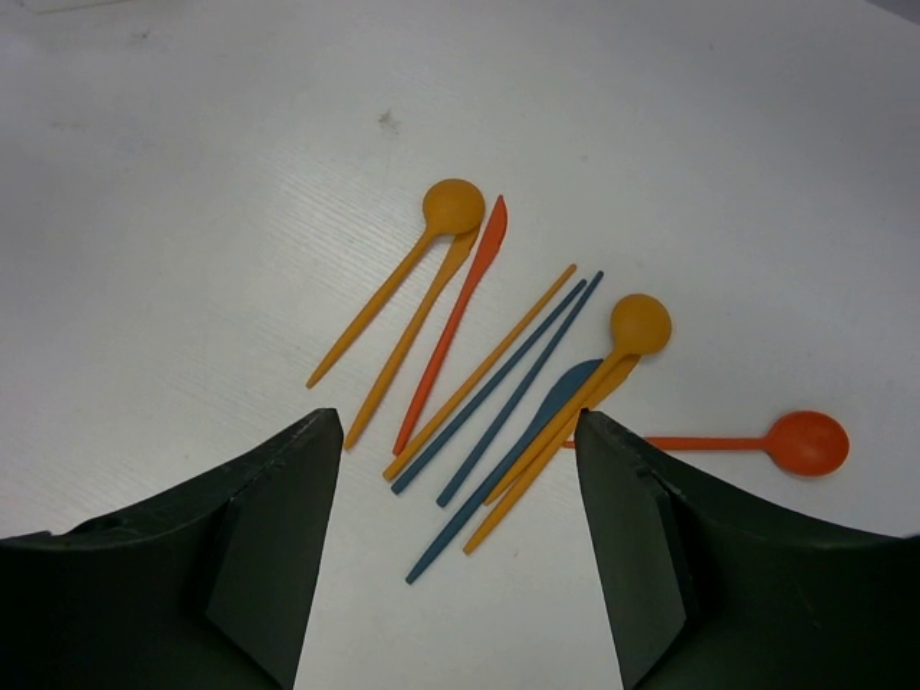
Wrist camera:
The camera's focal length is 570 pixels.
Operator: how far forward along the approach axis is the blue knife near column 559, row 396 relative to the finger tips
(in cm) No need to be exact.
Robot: 13 cm
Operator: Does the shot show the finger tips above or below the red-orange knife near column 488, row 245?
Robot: below
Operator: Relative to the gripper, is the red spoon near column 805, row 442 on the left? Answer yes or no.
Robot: no
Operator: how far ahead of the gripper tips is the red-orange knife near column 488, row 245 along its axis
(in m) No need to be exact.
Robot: 0.22 m
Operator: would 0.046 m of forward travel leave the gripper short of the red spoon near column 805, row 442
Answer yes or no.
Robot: yes
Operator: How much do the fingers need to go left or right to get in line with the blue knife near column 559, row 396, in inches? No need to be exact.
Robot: 3 in right
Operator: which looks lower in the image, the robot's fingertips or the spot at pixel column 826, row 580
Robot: the spot at pixel column 826, row 580
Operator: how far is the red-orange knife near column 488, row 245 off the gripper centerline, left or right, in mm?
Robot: 21 mm right
